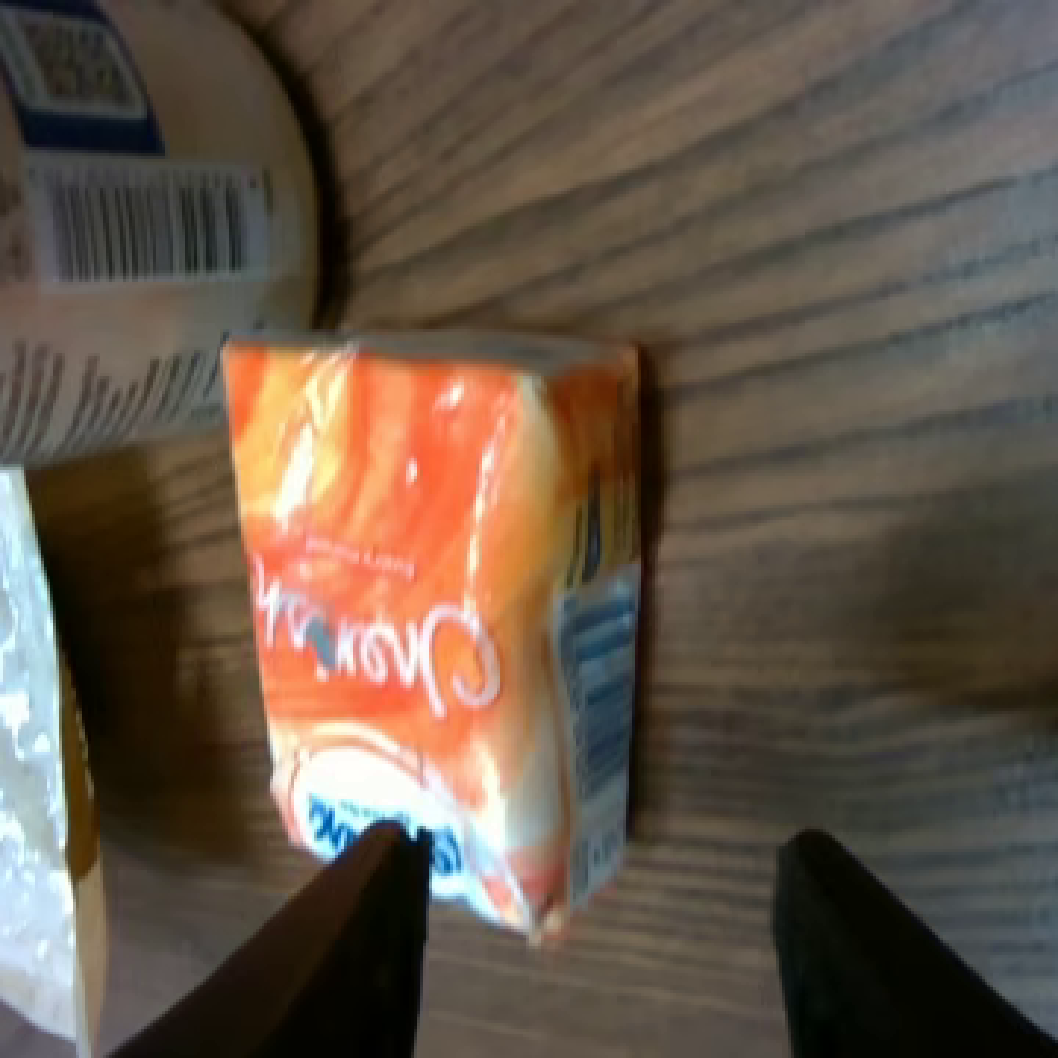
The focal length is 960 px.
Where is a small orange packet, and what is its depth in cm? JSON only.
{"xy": [430, 445], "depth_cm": 10.4}
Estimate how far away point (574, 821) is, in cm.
11.8
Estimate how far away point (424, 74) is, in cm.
12.6
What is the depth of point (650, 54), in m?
0.108
